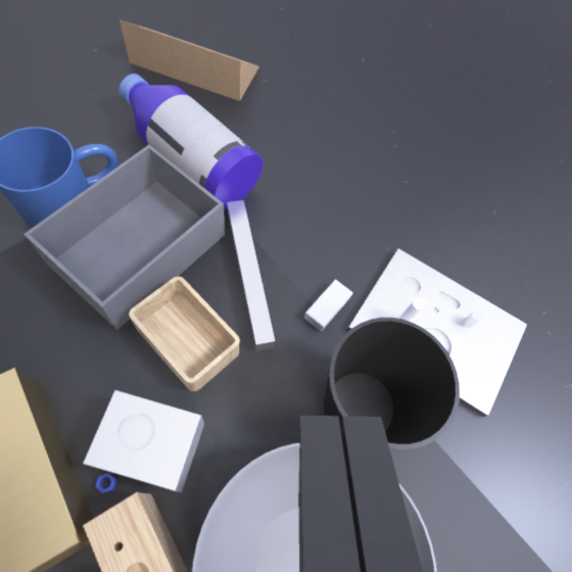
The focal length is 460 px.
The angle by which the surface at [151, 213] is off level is 0°.
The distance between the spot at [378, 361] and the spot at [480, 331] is 5 inches.
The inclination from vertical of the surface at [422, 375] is 8°.
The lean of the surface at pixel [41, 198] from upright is 1°.
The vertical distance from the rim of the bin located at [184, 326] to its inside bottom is 1 inch.
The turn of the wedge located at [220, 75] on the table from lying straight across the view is 20°.
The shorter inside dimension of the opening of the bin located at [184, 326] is 2 inches.
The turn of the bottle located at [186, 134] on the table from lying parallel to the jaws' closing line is 43°.
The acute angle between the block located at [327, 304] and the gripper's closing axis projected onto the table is 51°.
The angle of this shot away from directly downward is 26°.
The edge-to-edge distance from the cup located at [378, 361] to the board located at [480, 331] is 1 inch.
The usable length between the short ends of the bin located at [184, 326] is 3 inches.
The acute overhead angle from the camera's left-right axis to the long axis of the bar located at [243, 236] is 77°.
